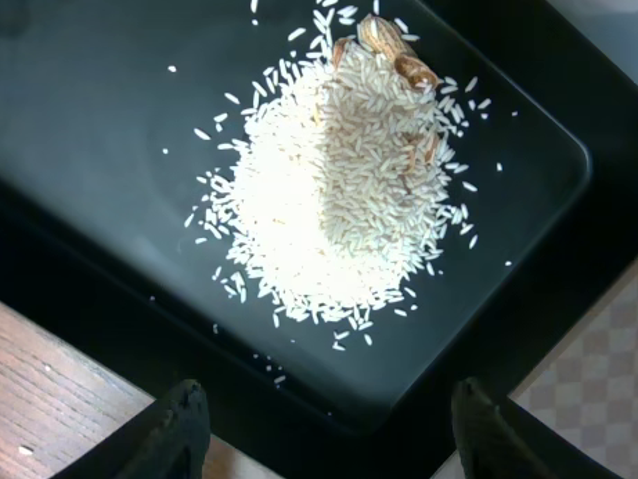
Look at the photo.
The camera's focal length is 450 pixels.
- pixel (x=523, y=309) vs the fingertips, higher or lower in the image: higher
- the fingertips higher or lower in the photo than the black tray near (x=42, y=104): lower
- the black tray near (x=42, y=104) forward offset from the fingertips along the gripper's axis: 11.4 centimetres
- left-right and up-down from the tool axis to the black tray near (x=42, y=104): 11.4 centimetres left, 4.4 centimetres up
